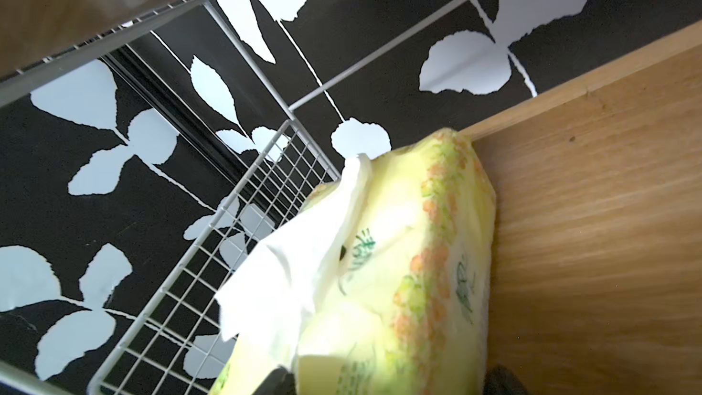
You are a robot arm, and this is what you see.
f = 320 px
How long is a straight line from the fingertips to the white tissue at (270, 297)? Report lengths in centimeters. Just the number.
5.2
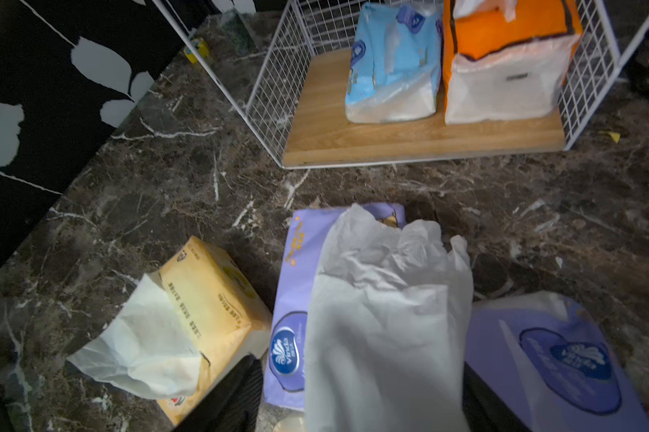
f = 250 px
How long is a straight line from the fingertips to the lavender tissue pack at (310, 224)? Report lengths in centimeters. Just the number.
11.8
